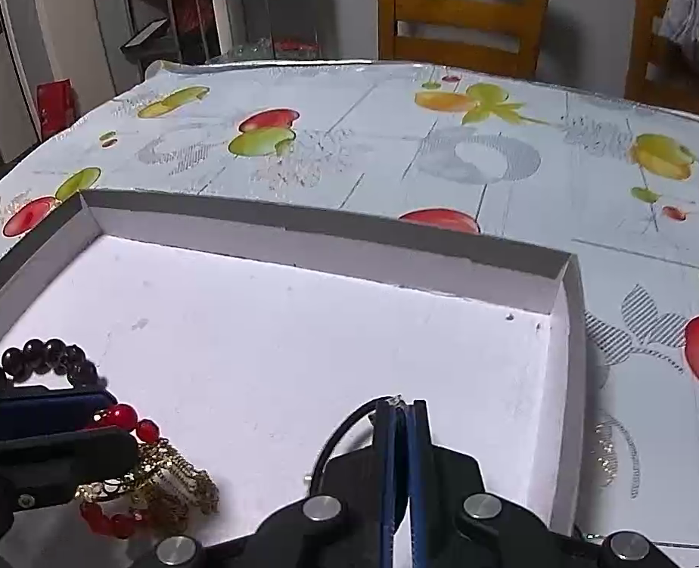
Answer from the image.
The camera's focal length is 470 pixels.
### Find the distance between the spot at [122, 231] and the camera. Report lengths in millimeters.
approximately 274 mm

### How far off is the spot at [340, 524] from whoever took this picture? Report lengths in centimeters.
approximately 7.5 cm

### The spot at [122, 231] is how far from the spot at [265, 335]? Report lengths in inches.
approximately 5.5 in

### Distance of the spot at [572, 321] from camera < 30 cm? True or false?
true

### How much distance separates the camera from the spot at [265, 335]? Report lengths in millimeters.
approximately 206 mm

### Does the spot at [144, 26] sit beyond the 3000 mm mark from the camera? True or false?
false

